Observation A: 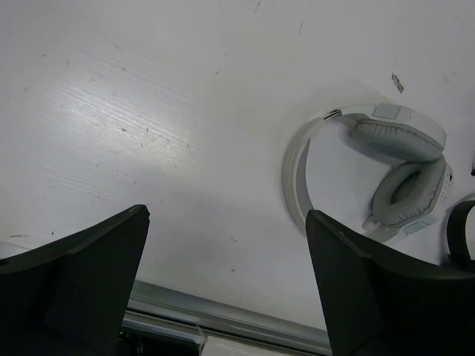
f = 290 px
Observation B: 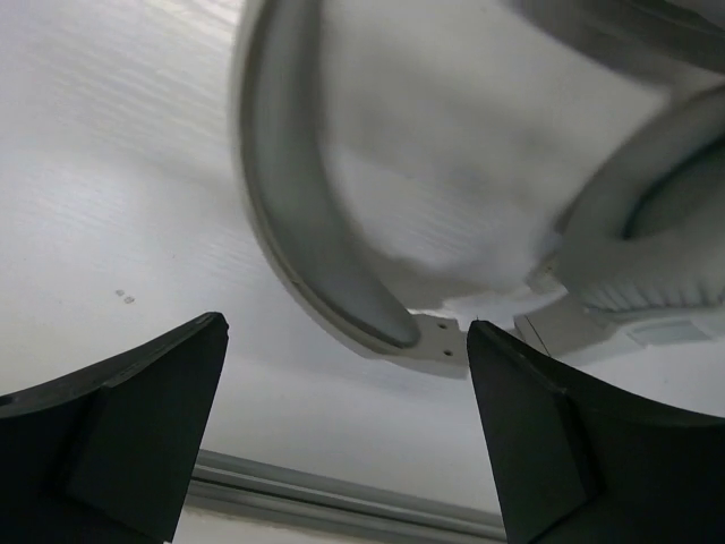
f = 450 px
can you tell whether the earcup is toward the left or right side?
Right.
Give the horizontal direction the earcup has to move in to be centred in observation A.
Left.
